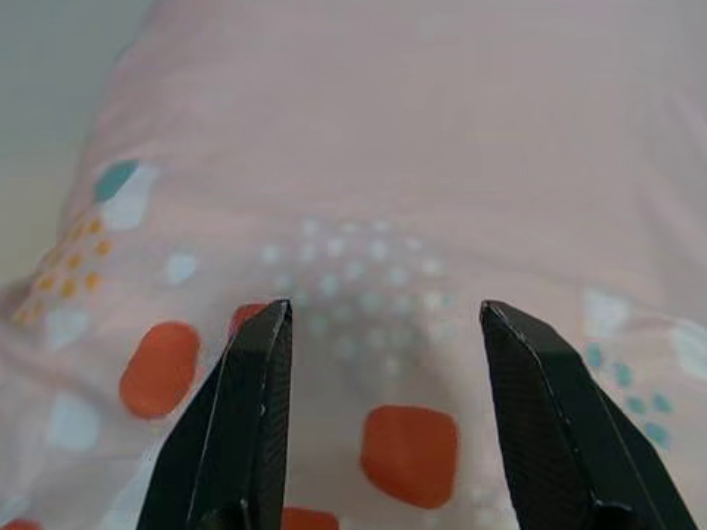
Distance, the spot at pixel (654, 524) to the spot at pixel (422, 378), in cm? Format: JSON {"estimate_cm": 9.3}
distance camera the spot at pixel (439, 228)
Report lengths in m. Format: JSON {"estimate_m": 0.193}
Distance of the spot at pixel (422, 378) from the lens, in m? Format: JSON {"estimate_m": 0.161}
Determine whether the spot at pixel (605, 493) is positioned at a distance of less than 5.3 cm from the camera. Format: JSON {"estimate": false}
